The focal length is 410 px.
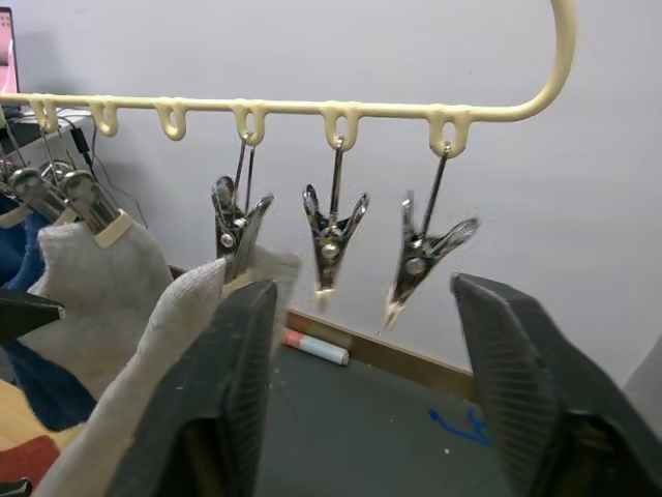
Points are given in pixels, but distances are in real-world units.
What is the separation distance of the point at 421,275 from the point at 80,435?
16.3 cm

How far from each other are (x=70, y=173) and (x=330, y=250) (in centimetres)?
13.5

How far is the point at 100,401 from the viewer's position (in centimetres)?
17.0

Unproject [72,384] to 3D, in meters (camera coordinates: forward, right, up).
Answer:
(0.230, -0.148, -0.080)

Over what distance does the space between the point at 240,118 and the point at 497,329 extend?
0.122 metres

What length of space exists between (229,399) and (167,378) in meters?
0.012

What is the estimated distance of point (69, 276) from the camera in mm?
209

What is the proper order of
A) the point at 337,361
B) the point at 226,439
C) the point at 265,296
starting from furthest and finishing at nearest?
the point at 337,361 → the point at 265,296 → the point at 226,439

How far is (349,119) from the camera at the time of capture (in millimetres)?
151

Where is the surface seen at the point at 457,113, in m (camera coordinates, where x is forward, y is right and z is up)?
(0.139, 0.044, 0.046)

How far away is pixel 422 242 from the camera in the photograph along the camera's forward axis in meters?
0.172

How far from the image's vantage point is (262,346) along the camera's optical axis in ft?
0.262

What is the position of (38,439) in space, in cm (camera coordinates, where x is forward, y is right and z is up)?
(29.9, -21.8, -14.5)

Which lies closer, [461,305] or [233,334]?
[233,334]

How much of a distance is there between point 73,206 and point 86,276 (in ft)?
0.129

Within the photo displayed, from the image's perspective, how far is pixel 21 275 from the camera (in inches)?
8.68

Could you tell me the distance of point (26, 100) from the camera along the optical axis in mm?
190

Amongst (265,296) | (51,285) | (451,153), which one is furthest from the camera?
(51,285)

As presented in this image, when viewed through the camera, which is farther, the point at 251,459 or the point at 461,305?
the point at 461,305

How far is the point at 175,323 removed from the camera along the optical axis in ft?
0.528

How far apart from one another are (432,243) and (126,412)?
150mm

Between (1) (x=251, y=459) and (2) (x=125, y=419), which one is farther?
(2) (x=125, y=419)

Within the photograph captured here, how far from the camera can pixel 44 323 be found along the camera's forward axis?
0.172m
